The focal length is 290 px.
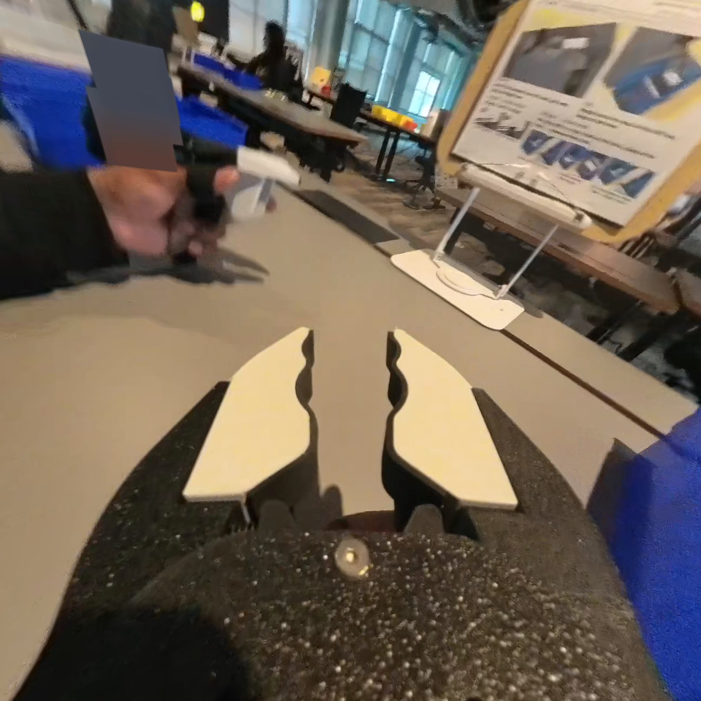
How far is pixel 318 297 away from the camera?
0.381 m

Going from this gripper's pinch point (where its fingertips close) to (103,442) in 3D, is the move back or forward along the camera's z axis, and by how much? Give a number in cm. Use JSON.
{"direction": "forward", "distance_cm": 4.6}

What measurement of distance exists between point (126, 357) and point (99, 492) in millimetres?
109

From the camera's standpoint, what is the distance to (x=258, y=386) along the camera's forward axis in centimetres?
8.9

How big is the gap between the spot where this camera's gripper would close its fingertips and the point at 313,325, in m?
0.197

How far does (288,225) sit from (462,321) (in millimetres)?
337

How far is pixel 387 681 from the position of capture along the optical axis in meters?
0.037

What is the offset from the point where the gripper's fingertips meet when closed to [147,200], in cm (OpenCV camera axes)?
(-17.9, -12.2, 11.7)

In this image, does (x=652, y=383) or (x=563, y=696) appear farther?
(x=652, y=383)

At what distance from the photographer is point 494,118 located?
46.2 cm

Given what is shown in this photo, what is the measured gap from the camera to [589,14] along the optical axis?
1.265ft

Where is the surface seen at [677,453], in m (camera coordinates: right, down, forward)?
(0.273, 0.086, 0.245)

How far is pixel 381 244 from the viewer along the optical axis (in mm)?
579

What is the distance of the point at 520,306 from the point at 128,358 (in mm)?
575

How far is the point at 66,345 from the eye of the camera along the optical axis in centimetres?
23.1

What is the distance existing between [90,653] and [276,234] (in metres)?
0.502

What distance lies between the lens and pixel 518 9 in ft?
1.396

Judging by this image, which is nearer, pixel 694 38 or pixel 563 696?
pixel 563 696

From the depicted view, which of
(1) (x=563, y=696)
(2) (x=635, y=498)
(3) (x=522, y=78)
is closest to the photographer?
(1) (x=563, y=696)

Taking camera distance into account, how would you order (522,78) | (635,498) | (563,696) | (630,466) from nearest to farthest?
1. (563,696)
2. (635,498)
3. (630,466)
4. (522,78)

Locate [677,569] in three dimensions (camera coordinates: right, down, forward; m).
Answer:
(0.180, 0.121, 0.162)

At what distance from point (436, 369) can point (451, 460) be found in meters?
0.036

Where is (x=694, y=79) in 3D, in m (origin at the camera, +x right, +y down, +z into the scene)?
(0.402, -0.317, 0.344)

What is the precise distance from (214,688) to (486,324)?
474 millimetres

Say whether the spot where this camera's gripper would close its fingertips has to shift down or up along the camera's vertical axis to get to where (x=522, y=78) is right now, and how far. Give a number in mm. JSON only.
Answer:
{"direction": "up", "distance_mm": 389}

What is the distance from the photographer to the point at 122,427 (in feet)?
0.653

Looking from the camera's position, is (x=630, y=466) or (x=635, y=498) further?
(x=630, y=466)
